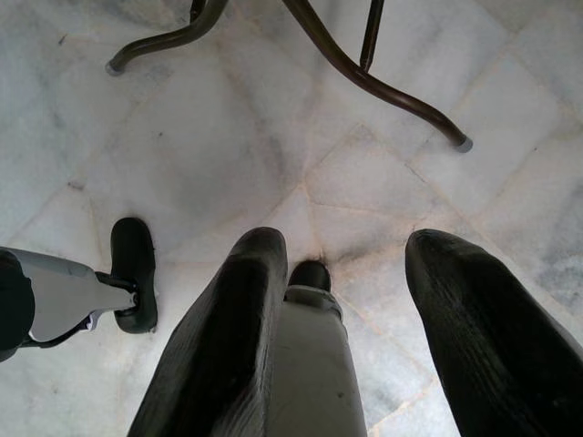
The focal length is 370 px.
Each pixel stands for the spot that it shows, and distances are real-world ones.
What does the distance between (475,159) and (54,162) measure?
2.468 feet

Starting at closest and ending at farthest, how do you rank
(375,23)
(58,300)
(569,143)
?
(58,300) → (375,23) → (569,143)

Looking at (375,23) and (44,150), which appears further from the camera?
(44,150)

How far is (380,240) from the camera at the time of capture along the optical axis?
0.631 metres

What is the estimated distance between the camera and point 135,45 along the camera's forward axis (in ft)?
1.933

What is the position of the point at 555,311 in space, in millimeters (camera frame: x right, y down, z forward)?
(448, 164, 619)

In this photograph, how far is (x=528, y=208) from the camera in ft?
2.062

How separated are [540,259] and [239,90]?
60.1cm

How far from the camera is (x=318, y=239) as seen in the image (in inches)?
25.01

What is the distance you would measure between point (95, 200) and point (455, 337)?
0.703 metres

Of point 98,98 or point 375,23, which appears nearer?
point 375,23

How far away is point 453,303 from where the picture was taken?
0.231 ft

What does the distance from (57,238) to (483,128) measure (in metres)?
0.779

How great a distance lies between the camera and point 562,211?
0.627 meters

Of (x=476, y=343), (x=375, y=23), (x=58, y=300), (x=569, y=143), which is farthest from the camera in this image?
(x=569, y=143)

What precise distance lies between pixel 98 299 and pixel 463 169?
1.978 ft

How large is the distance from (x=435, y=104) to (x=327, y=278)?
358 millimetres

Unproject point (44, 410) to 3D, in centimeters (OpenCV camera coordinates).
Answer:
(-43.8, 34.6, 64.7)

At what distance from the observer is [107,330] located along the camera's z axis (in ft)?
2.121

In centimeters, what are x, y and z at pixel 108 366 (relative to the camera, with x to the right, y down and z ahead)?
(-32.3, 26.8, 64.5)

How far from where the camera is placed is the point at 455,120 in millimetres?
639

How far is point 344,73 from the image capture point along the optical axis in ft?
1.624

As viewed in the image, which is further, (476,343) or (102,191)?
(102,191)
